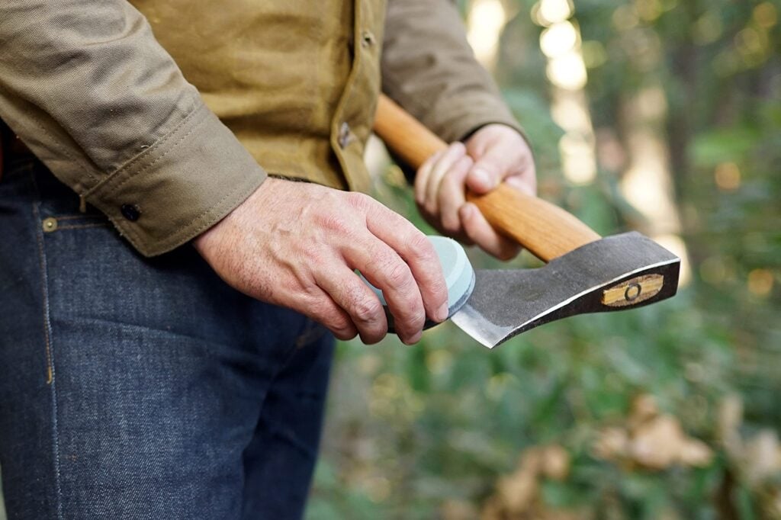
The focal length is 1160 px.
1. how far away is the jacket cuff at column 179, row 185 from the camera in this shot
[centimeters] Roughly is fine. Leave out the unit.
81
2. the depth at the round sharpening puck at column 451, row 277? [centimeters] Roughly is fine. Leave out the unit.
84
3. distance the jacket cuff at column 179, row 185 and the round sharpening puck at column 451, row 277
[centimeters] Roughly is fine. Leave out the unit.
21
